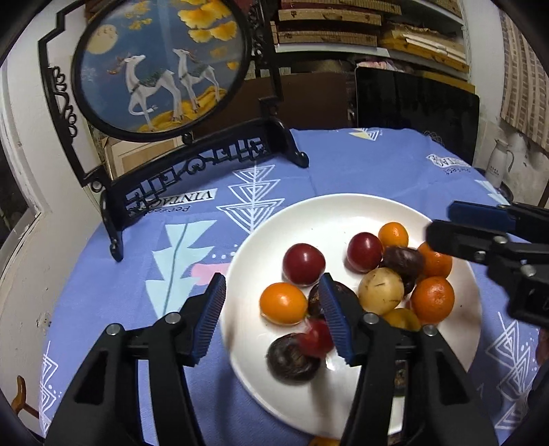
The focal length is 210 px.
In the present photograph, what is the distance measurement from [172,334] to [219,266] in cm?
17.4

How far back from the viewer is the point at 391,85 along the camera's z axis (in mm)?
761

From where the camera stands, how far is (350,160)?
0.389 meters

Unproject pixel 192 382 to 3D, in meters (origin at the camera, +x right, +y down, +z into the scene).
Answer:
(-0.071, 0.142, 0.141)

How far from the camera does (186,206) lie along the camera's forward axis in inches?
13.55

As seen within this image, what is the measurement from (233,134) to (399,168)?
32.4 centimetres

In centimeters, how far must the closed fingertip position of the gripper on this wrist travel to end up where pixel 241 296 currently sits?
6.2

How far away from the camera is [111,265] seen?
26.2cm

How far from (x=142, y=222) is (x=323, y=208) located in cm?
30.4

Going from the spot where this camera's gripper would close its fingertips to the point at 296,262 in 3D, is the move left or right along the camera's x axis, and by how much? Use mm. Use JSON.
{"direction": "right", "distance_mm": 22}

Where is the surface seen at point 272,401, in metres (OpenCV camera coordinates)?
(0.001, 0.119, 0.106)

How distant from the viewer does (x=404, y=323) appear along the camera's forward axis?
0.404 feet

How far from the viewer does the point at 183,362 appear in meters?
0.061

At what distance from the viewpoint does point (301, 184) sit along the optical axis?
348 mm

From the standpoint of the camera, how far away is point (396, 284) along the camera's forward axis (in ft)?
0.471

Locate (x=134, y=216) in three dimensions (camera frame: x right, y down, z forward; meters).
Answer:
(-0.251, -0.016, 0.328)

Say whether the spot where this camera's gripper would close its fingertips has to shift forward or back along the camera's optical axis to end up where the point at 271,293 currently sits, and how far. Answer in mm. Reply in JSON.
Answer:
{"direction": "forward", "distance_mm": 33}

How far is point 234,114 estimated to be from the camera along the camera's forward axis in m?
0.974

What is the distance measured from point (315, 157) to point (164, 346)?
16.66 inches

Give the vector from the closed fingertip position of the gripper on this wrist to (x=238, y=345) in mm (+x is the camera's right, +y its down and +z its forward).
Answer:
(-25, 57, 12)

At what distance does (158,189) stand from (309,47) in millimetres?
999

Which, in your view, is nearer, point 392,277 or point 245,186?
point 392,277

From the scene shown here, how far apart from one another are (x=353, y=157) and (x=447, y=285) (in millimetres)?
331

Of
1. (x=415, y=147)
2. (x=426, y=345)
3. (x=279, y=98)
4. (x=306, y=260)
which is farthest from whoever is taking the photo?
(x=415, y=147)

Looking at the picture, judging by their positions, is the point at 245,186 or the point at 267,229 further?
the point at 245,186

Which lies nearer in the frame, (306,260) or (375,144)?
(306,260)

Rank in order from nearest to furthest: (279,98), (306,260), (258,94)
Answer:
(306,260)
(279,98)
(258,94)
